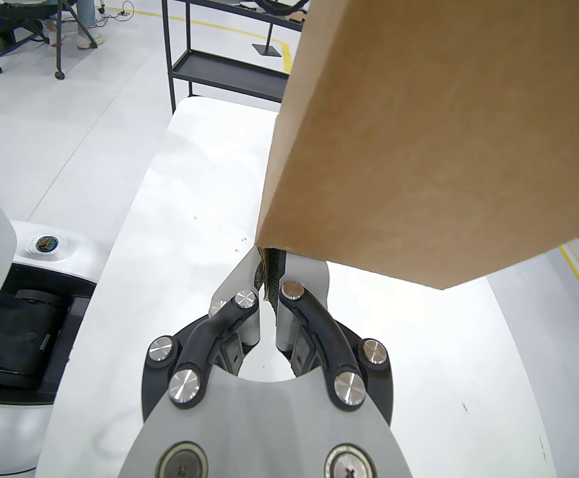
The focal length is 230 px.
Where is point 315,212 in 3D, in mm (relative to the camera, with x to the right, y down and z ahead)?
(8, -8, 76)

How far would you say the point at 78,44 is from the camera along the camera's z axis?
4.626ft

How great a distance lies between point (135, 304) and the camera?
0.239 m

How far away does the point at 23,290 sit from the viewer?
0.499 metres

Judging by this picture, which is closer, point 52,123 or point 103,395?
point 103,395

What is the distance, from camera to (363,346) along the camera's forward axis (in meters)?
0.074

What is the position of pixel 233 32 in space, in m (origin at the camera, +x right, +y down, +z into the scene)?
(-0.625, -2.250, 2.286)

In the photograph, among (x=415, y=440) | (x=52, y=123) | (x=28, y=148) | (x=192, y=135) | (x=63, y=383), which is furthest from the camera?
(x=52, y=123)

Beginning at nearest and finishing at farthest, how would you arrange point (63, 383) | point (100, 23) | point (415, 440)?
1. point (63, 383)
2. point (415, 440)
3. point (100, 23)

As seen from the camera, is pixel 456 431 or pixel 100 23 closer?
pixel 456 431

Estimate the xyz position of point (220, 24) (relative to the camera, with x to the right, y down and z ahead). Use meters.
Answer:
(-0.775, -2.397, 2.307)

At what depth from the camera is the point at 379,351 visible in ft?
0.240

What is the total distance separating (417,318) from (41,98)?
6.587ft

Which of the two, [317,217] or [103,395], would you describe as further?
[103,395]

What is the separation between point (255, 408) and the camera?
0.185 feet

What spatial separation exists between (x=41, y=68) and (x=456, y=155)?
7.660ft

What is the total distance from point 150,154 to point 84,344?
1.155 metres

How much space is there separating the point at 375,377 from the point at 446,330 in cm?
34.2

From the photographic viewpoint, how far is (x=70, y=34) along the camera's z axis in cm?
147.7

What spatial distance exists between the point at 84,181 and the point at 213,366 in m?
1.265

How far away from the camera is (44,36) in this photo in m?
1.336

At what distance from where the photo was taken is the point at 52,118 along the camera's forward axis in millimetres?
1044

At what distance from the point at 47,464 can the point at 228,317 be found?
0.835ft
